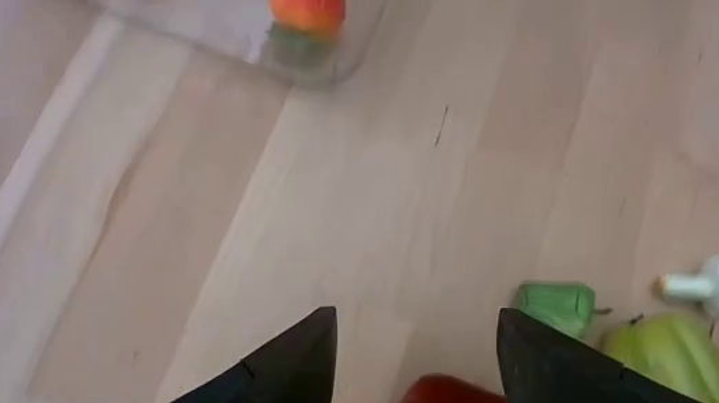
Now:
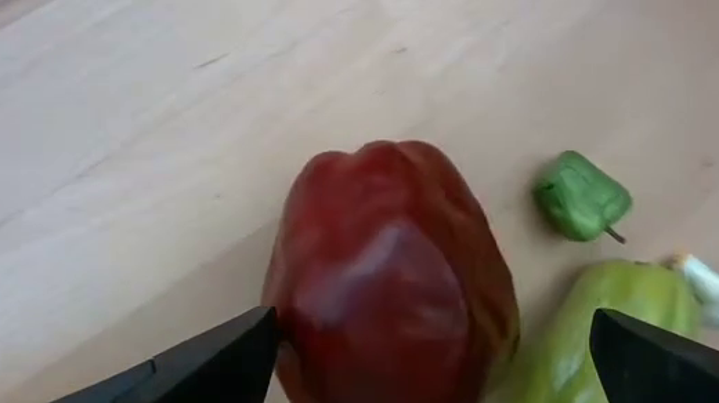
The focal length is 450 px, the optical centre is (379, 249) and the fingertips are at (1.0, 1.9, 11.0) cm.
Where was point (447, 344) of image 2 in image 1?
out of view
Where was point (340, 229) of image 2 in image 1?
out of view
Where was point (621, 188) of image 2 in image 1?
[577, 285]
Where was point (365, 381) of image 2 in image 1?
out of view
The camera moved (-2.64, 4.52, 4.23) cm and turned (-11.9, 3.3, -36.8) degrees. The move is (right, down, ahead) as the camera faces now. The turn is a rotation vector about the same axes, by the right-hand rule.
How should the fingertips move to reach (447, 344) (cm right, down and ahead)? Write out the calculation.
Same point in image 1: out of view, so can't triangulate
Depth ≈ 9.8 cm
Right of the camera = (x − centre x) × depth ÷ focal length = (447 − 379) × 9.8 ÷ 450 = 1.5 cm
Down from the camera = (y − centre y) × depth ÷ focal length = (344 − 249) × 9.8 ÷ 450 = 2.1 cm
From the fingertips = (right, down, depth) − fingertips = (1.5, 2.1, 9.8) − (1.0, 1.9, 11.0) = (0.5, 0.2, -1.2) cm
Between the fingers? yes
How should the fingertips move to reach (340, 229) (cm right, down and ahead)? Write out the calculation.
Same point in image 1: out of view, so can't triangulate
Depth ≈ 10.5 cm
Right of the camera = (x − centre x) × depth ÷ focal length = (340 − 379) × 10.5 ÷ 450 = -0.9 cm
Down from the camera = (y − centre y) × depth ÷ focal length = (229 − 249) × 10.5 ÷ 450 = -0.5 cm
From the fingertips = (right, down, depth) − fingertips = (-0.9, -0.5, 10.5) − (1.0, 1.9, 11.0) = (-1.9, -2.4, -0.5) cm
Between the fingers? no
